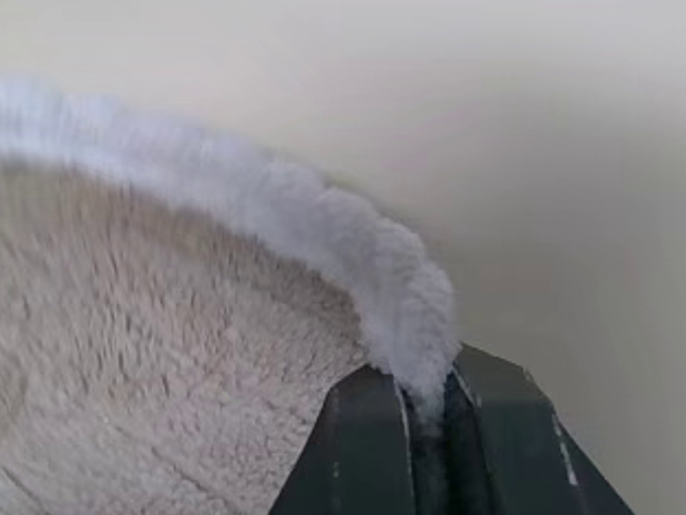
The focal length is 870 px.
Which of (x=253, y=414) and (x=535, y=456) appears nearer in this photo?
(x=535, y=456)

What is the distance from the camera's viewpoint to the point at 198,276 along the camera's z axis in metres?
0.102

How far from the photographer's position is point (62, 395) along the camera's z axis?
9.7 cm

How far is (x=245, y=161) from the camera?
106 mm

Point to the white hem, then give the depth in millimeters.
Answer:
[396, 307], 91 millimeters

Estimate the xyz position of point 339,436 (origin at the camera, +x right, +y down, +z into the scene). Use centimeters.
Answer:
(0.0, 1.5, 7.3)

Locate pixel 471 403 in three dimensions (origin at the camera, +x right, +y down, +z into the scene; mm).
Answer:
(11, 13, 75)

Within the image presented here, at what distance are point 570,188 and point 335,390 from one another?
0.050m

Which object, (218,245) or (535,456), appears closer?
(535,456)

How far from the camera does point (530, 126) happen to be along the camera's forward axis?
0.121 metres

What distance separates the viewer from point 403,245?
0.323 feet

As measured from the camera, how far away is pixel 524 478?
0.219 ft

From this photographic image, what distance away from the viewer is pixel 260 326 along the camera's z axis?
0.325 feet

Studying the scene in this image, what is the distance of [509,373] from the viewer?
81 mm

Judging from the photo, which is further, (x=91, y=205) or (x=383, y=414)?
(x=91, y=205)

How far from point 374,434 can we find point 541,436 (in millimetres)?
14

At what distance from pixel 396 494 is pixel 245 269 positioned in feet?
0.138

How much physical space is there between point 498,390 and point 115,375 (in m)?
0.045
